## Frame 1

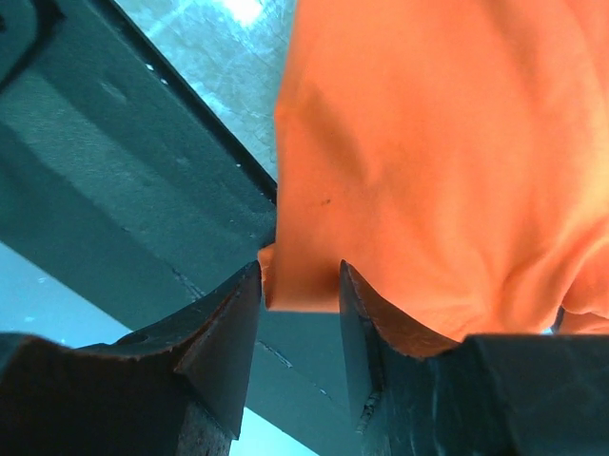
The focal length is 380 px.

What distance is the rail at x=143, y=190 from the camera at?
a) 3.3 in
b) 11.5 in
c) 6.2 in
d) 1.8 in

c)

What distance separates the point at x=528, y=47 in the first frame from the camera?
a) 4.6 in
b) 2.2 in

a)

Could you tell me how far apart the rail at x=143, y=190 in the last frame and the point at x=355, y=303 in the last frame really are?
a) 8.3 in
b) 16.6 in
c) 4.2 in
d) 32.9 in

c)

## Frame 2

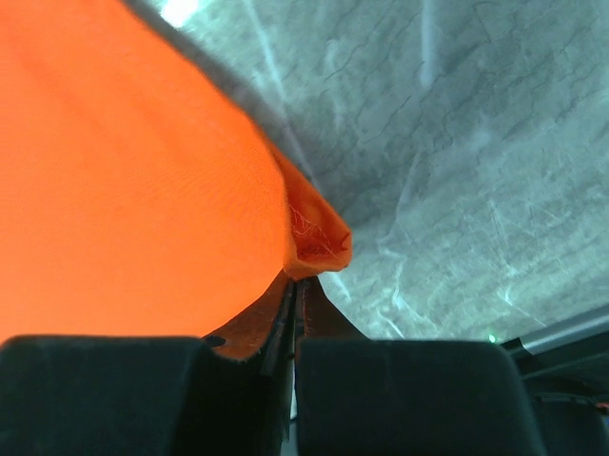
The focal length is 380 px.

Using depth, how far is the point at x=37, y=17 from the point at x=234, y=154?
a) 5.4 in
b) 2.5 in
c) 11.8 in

b)

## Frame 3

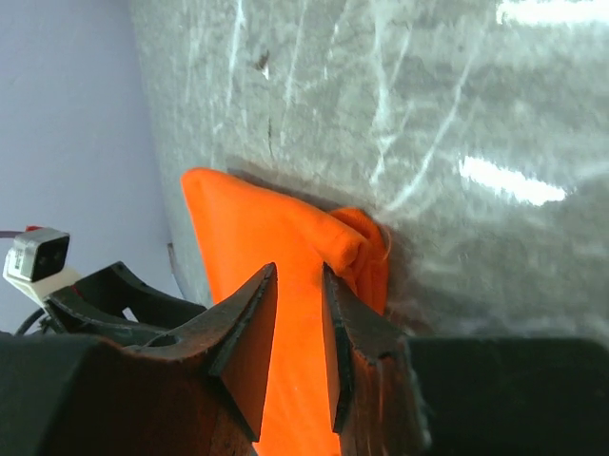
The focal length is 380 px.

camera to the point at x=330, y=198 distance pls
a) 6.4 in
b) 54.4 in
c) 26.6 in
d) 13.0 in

a)

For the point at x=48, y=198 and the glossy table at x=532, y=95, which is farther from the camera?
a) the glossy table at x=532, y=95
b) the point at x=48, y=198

b)

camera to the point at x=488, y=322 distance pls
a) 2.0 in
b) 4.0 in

b)

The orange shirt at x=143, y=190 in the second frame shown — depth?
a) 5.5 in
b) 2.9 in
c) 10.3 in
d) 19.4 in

a)

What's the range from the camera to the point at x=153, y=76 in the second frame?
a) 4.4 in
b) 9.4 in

a)

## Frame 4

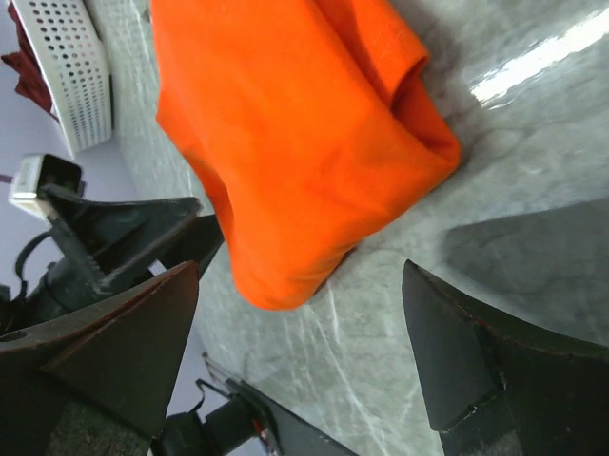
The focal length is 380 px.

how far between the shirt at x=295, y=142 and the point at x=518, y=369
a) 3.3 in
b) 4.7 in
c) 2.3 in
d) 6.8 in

b)

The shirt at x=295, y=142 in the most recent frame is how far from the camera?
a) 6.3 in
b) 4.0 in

a)

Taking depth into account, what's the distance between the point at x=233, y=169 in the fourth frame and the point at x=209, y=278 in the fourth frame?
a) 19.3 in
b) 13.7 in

b)

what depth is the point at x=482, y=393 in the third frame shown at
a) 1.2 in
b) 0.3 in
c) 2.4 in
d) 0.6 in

a)

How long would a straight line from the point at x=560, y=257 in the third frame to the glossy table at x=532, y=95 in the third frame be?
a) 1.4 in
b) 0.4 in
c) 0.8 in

a)

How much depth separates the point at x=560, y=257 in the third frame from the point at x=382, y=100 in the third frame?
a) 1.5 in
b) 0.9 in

a)

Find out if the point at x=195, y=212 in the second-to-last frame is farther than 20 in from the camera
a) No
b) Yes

a)

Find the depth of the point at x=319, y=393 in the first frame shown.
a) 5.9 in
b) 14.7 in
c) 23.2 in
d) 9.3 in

d)

